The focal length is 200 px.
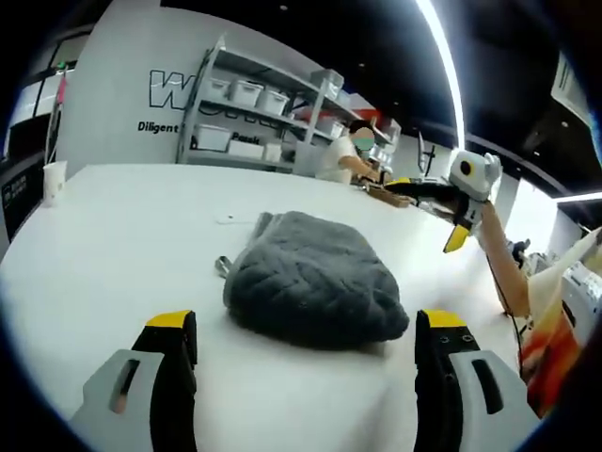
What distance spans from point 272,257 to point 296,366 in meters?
0.096

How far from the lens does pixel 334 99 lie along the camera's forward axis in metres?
2.535

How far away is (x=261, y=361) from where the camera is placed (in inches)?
5.09

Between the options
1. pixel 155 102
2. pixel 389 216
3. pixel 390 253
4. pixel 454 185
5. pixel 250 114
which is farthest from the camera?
pixel 250 114

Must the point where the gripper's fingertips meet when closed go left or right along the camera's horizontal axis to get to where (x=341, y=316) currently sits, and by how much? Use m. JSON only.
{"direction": "right", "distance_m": 0.033}

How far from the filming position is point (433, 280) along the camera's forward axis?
0.343 meters

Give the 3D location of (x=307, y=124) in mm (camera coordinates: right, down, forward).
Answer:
(26, -1303, 2355)

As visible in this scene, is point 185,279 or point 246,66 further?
point 246,66

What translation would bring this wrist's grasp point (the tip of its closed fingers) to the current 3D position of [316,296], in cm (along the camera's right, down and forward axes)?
(1.2, 0.7, 3.0)

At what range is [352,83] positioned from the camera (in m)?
3.210

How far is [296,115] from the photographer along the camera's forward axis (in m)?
2.864

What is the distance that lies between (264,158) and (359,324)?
2608 millimetres

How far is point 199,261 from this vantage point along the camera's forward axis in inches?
8.69

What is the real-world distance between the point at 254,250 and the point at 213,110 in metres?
2.640

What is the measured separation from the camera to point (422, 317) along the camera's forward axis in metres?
0.093

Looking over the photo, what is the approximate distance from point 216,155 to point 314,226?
2.000 meters

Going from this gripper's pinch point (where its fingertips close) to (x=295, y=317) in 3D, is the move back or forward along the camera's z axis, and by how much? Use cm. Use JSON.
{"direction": "forward", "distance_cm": 2.6}

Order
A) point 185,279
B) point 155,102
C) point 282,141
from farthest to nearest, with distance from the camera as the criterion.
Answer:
point 282,141
point 155,102
point 185,279

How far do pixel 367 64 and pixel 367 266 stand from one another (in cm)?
357.9

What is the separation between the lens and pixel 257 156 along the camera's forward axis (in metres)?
2.384

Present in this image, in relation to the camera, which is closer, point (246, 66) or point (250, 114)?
point (246, 66)

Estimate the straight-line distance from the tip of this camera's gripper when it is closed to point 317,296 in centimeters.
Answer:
3.3

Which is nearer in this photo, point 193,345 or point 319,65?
point 193,345

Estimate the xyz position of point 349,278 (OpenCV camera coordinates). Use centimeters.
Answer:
(4.2, 4.9, 17.9)

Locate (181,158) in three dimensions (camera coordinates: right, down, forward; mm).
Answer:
(-1351, -727, 1781)

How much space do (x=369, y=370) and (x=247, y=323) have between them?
4.74 inches

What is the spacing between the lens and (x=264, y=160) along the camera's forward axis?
2366mm
